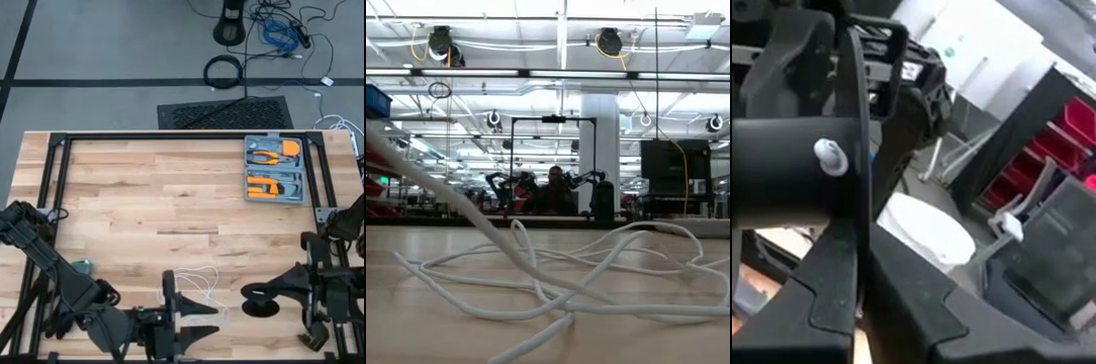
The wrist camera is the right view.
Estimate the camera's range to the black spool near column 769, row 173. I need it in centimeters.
About 11.0 centimeters
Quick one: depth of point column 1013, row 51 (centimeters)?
About 491.9 centimeters
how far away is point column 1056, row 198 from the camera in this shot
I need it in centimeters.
About 258.0 centimeters
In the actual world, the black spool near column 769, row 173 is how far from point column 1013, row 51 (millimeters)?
About 5081 millimeters
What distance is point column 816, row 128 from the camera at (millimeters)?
About 117 millimeters
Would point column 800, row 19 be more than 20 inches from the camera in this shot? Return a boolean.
False
